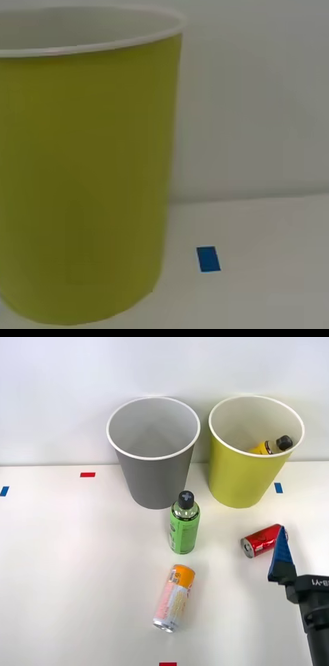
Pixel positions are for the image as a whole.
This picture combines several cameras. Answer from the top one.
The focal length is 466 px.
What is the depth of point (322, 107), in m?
0.519
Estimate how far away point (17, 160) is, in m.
0.306
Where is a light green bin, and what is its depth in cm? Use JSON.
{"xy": [65, 163], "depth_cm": 31.0}
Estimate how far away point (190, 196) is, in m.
0.548
